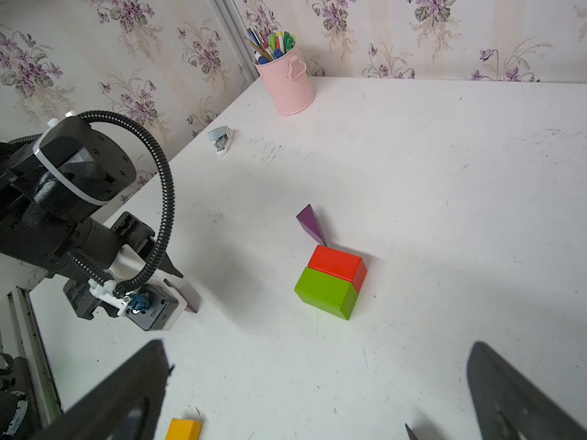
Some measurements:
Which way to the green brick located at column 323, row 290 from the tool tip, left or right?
Right
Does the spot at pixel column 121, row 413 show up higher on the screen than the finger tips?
No
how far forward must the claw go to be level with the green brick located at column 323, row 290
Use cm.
18.3 cm
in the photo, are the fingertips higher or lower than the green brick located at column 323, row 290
Lower
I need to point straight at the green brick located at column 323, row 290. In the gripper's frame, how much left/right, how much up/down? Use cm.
Right by 1.3 cm, down by 15.2 cm
